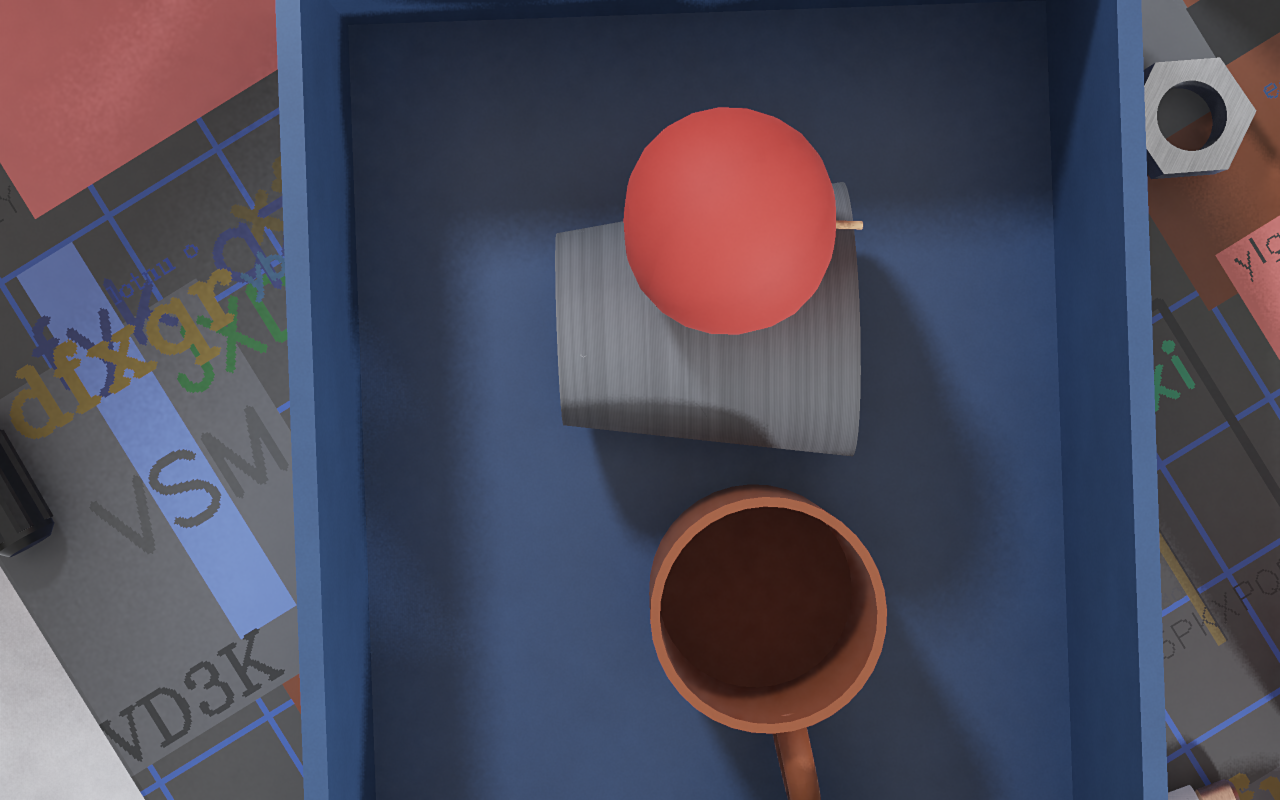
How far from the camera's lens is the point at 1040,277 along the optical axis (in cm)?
80.7

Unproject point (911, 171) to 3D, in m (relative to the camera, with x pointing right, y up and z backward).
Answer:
(0.095, 0.080, -0.806)

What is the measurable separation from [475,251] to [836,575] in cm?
17.0

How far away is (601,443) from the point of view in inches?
31.77

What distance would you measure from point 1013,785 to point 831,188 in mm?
246

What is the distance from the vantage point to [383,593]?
2.649ft

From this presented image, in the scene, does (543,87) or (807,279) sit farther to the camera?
(543,87)

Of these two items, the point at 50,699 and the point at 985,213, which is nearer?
the point at 985,213

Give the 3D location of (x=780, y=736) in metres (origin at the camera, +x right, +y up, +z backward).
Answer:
(0.045, -0.107, -0.730)

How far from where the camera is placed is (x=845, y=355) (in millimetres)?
718

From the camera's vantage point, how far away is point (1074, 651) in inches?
31.29

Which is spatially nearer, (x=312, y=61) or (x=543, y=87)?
(x=312, y=61)

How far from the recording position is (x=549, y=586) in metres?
0.807

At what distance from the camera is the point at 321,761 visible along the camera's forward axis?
2.266ft

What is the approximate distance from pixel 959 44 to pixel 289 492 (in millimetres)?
284

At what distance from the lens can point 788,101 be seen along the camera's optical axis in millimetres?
806

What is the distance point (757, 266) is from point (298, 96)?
14.9 cm
